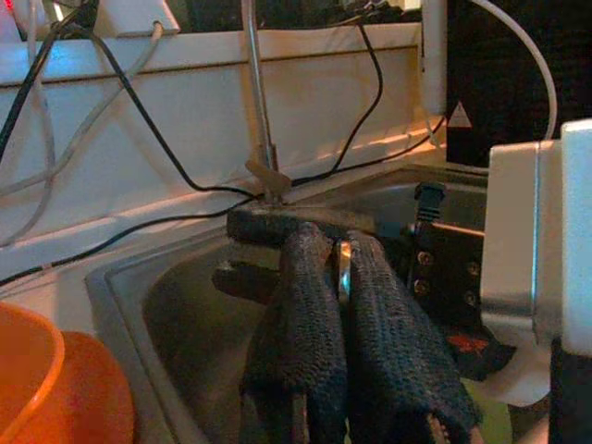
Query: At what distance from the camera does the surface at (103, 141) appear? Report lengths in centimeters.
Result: About 43.0 centimeters.
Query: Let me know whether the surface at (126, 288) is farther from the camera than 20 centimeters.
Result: yes
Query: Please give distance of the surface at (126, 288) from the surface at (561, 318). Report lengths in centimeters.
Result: The distance is about 36.8 centimeters.
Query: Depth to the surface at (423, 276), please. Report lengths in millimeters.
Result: That's 128 millimeters.
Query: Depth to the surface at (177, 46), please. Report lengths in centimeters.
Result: It's roughly 42.7 centimeters from the lens.
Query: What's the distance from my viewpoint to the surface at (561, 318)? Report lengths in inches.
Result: Roughly 2.9 inches from the viewpoint.
